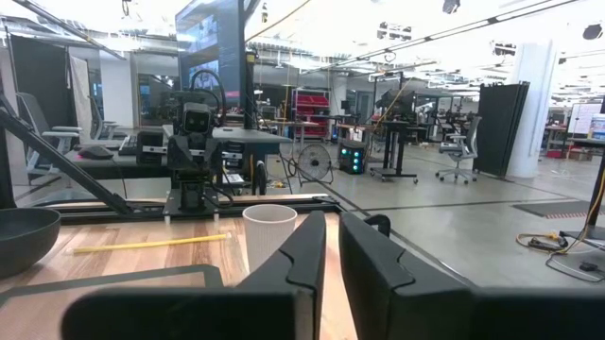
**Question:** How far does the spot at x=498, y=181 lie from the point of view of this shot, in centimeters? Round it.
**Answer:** From the viewpoint of this photo, the spot at x=498, y=181 is 504 cm away.

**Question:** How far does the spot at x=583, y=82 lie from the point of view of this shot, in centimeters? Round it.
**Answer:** From the viewpoint of this photo, the spot at x=583, y=82 is 497 cm away.

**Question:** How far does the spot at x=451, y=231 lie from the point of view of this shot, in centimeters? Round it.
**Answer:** From the viewpoint of this photo, the spot at x=451, y=231 is 289 cm away.

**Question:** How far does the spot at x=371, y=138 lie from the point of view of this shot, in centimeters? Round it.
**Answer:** From the viewpoint of this photo, the spot at x=371, y=138 is 499 cm away.

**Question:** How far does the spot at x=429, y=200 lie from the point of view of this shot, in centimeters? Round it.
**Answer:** From the viewpoint of this photo, the spot at x=429, y=200 is 384 cm away.

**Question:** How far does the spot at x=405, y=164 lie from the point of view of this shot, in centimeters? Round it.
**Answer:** From the viewpoint of this photo, the spot at x=405, y=164 is 571 cm away.

